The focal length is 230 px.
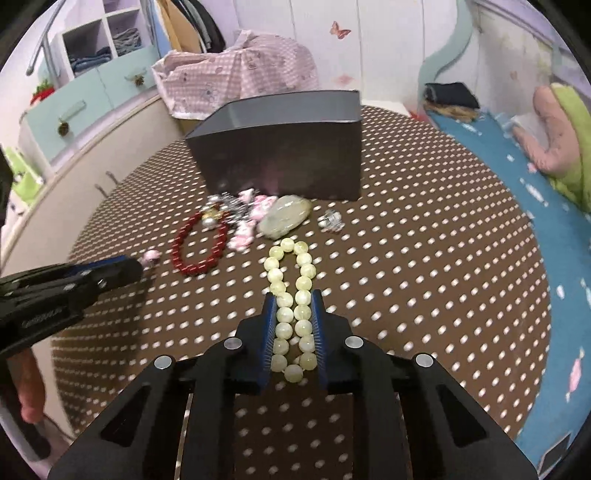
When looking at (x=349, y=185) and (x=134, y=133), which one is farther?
(x=134, y=133)

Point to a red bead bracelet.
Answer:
[200,251]

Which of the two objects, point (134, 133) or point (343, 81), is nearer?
point (134, 133)

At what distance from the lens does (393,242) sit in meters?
0.149

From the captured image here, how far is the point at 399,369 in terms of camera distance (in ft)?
0.214

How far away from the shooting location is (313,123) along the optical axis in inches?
5.26

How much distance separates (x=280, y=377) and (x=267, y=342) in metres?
0.042

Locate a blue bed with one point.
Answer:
(517, 185)

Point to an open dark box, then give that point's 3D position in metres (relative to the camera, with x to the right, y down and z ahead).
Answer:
(284, 148), at (-0.005, -0.070, 0.154)

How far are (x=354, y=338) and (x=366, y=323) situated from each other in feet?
0.152

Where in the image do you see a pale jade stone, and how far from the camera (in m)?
(284, 220), 0.166 m

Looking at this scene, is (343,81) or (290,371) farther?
(343,81)

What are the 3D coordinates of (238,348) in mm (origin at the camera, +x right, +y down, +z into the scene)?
(-19, 36, 73)

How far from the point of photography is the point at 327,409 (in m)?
0.092

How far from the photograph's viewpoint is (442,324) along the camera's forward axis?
0.350ft

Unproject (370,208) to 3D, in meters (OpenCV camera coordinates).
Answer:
(0.062, -0.030, 0.172)

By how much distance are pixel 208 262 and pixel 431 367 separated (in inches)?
5.86

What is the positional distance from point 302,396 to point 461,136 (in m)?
1.196

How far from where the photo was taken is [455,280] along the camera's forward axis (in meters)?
0.121

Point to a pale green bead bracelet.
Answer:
[292,295]

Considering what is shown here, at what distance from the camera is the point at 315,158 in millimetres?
155

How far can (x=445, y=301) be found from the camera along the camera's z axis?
114 mm
